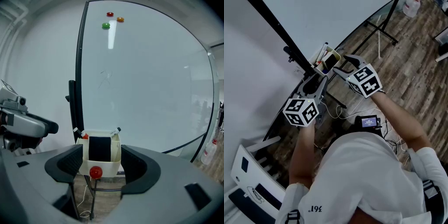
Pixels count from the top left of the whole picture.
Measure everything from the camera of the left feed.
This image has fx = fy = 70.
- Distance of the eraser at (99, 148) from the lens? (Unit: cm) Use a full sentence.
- From the lens, the eraser at (99, 148) is about 13.9 cm away.
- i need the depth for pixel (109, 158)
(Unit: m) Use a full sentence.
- Pixel (109, 158) appears at a camera distance of 0.135 m.
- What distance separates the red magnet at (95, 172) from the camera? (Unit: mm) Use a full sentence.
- Seen from the camera, the red magnet at (95, 172) lies at a depth of 116 mm.
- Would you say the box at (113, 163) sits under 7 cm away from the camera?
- no
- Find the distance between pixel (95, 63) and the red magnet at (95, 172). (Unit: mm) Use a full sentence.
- A string stretched from pixel (95, 63) to the red magnet at (95, 172) would measure 290 mm.
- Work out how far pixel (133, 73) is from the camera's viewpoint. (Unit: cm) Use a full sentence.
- The camera is separated from pixel (133, 73) by 18.7 cm.
